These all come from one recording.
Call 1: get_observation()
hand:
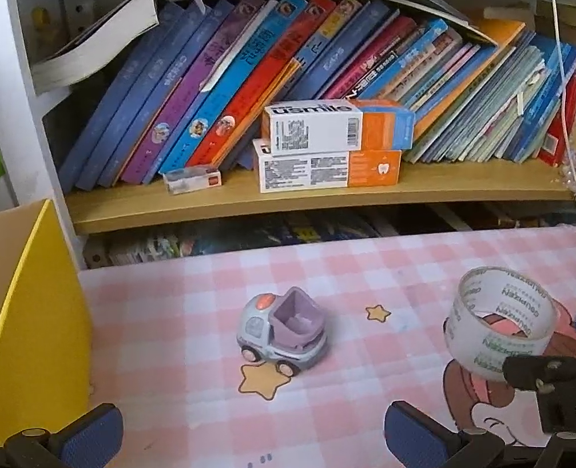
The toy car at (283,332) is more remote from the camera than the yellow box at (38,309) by 65 mm.
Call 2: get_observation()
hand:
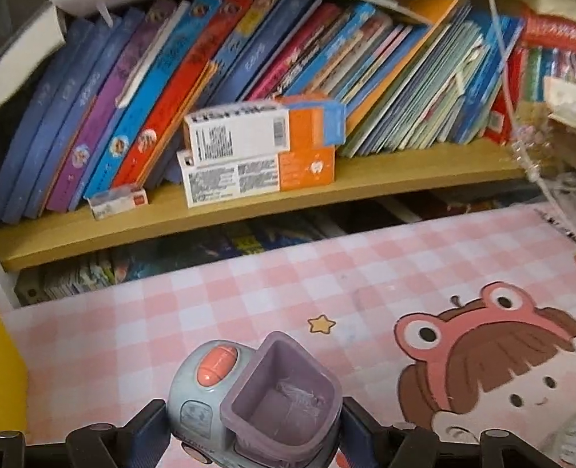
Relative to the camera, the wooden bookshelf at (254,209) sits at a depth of 397 mm.
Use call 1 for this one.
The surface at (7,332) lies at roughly 157 mm from the camera.
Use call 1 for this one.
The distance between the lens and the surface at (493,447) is 81 mm.
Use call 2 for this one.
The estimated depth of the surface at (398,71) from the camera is 429 mm.
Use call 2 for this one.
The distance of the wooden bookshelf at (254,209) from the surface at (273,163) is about 46 mm.
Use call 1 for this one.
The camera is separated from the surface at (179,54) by 394 mm.
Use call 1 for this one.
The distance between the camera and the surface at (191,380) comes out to 275 mm.
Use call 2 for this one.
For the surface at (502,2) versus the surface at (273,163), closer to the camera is the surface at (273,163).
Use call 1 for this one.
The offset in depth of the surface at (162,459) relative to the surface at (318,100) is -205 mm.
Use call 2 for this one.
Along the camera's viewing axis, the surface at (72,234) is 362 mm out.
